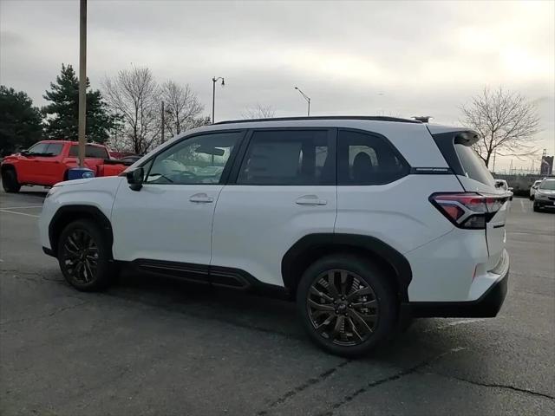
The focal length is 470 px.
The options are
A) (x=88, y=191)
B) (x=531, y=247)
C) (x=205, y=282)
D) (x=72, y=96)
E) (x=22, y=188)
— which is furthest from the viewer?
(x=72, y=96)

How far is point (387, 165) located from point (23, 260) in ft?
18.2

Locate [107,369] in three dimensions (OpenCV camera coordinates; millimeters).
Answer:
(-1225, 1162, 3381)

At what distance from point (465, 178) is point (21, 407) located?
3287 millimetres

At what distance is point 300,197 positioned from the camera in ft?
12.3

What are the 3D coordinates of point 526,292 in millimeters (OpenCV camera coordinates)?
(3114, 1056, 5875)

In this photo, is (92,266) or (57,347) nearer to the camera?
(57,347)

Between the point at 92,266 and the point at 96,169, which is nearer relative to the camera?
the point at 92,266

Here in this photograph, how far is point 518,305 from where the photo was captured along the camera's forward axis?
5.26 metres

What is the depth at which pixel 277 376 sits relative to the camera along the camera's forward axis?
10.9 ft

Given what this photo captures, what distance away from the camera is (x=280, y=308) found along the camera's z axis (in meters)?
4.89

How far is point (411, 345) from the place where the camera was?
3.97 m

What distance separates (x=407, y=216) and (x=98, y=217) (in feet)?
10.5

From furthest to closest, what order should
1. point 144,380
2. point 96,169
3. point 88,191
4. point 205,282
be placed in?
point 96,169
point 88,191
point 205,282
point 144,380

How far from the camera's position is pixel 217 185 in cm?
422

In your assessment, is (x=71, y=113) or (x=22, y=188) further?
(x=71, y=113)

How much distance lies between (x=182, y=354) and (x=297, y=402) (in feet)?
3.63

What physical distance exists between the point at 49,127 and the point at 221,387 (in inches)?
2109

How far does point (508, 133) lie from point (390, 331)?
44577mm

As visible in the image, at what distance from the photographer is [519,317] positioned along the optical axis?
4797mm

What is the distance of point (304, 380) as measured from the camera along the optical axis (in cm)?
328

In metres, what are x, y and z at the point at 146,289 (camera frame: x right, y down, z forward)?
(-1.51, 0.94, 5.39)

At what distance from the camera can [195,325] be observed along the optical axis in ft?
14.1
